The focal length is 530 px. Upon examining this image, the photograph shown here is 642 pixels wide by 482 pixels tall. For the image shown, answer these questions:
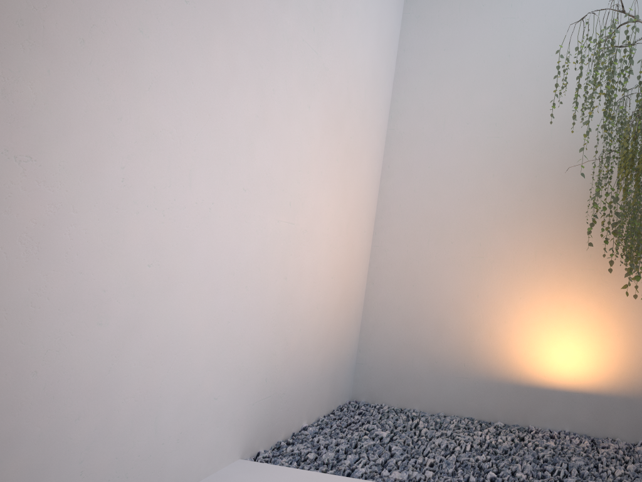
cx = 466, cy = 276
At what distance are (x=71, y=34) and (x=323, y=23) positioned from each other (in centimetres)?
154

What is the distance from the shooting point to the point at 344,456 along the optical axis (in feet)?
8.97

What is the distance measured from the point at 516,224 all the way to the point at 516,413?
134cm

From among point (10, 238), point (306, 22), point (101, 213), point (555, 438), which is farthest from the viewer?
point (555, 438)

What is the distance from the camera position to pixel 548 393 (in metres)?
3.73

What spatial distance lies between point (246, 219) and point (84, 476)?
1.09 m

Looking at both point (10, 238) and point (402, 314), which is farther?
point (402, 314)

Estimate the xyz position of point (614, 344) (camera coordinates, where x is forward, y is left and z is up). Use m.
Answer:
(3.68, -1.02, -0.47)

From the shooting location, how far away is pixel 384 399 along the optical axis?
388 centimetres

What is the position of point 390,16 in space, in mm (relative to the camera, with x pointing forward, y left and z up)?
(3696, 590, 1826)

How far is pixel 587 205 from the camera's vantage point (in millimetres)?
3732

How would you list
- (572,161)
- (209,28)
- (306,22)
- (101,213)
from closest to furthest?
1. (101,213)
2. (209,28)
3. (306,22)
4. (572,161)

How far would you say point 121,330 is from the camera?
5.40ft

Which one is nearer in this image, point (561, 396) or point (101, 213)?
point (101, 213)

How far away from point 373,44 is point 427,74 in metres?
0.55

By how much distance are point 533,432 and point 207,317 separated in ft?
7.58

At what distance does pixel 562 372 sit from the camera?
12.2ft

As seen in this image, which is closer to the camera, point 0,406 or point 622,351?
point 0,406

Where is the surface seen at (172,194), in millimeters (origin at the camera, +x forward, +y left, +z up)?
(1794, 1015, 280)

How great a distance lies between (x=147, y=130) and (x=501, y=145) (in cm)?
255

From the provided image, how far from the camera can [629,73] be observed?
2803 mm

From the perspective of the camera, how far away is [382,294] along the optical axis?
391 cm

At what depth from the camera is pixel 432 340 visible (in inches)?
151
